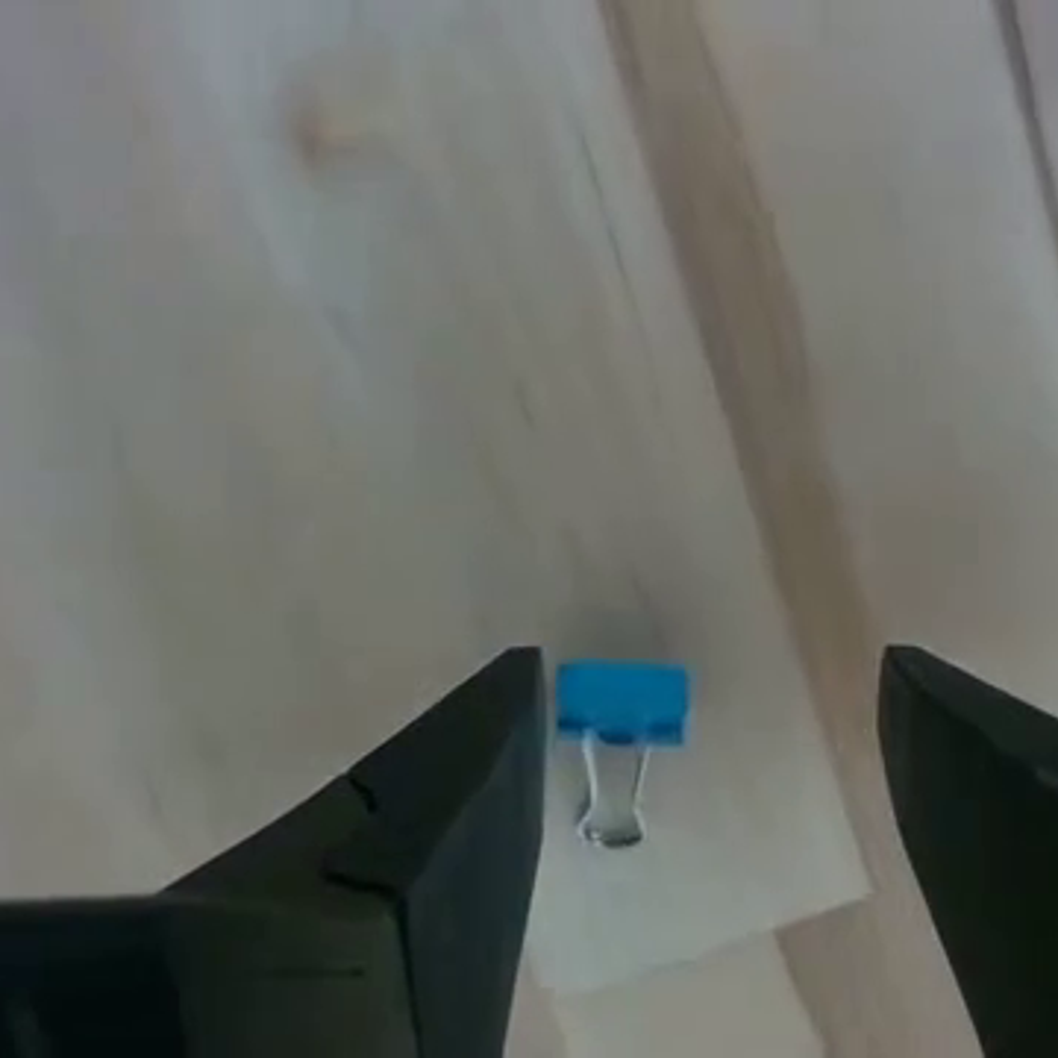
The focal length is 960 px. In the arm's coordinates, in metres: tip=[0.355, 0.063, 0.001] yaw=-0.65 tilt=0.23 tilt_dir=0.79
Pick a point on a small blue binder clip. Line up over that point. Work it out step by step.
Small blue binder clip: at (621, 695)
Going straight down, the gripper lands at: (734, 665)
Gap right in the picture ≈ -0.013 m
Gap up in the picture ≈ -0.002 m
Picture right, in the arm's axes = (cos(yaw), sin(yaw)) = (cos(-0.65), sin(-0.65)) = (0.796, -0.605)
Picture up, in the arm's axes = (-sin(yaw), cos(yaw)) = (0.605, 0.796)
Move = gap right × picture right + gap up × picture up = -0.013 × (0.796, -0.605) + (-0.002) × (0.605, 0.796) = (-0.012, 0.006) m
New position = tip + move = (0.355, 0.063) + (-0.012, 0.006) = (0.343, 0.069) m
Distance to move = √((-0.012)² + 0.006²) = 0.013 m
Lined up before the move (within 0.02 m)? 0.013 < 0.02, so yes
